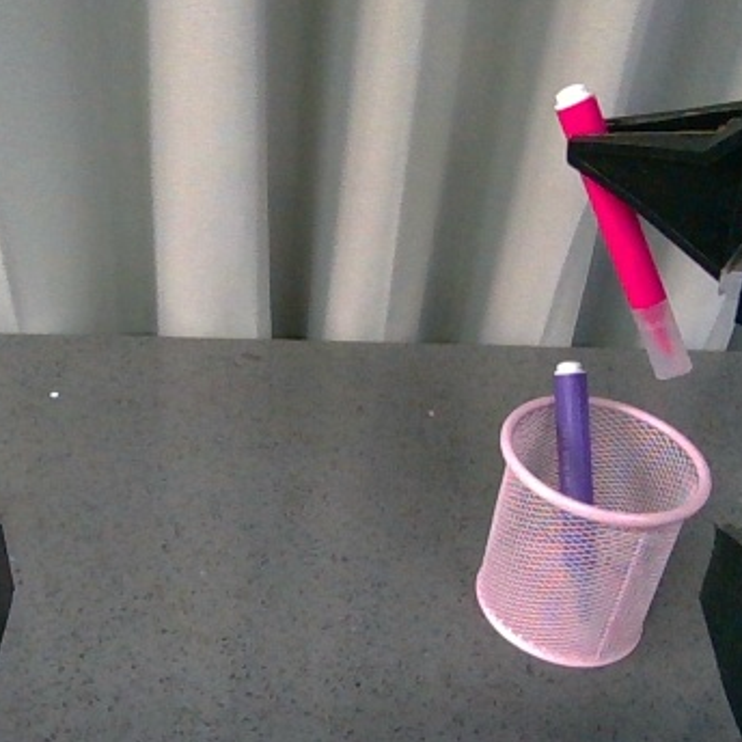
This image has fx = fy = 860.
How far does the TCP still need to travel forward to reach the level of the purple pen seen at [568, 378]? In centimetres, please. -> Still 26.7 centimetres.
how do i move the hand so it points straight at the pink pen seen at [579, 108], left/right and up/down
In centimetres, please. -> It needs 10.1 centimetres right and 0.1 centimetres up.
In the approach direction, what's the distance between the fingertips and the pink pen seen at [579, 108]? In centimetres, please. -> The pink pen seen at [579, 108] is 23.3 centimetres ahead.
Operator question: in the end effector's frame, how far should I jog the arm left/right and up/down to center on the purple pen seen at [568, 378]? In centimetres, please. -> To line the gripper up with the purple pen seen at [568, 378] in its own frame, it should move 13.0 centimetres right and 12.9 centimetres down.
